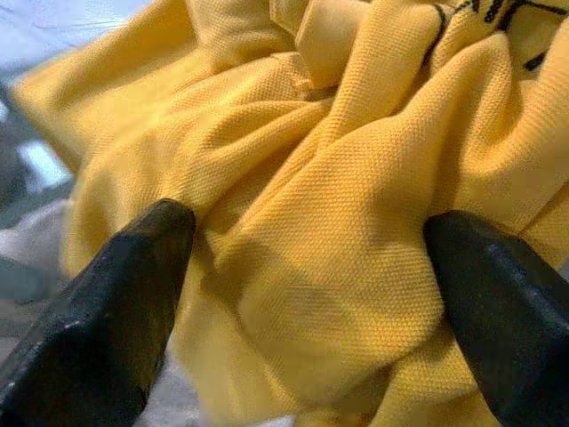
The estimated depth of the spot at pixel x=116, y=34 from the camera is 13.7 centimeters.
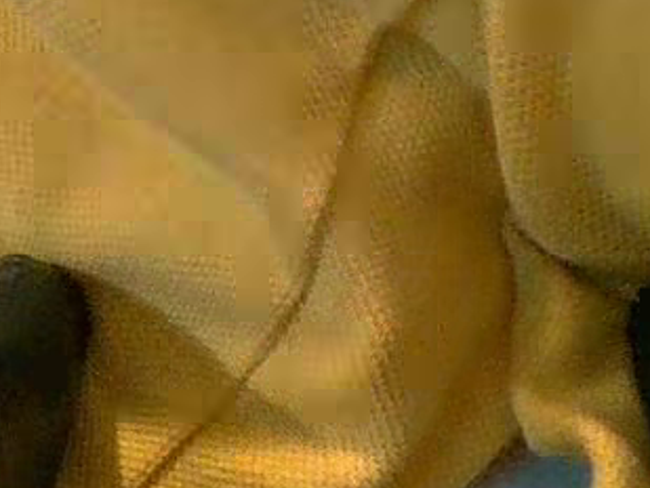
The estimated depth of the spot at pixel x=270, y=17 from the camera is 7.4 centimeters.
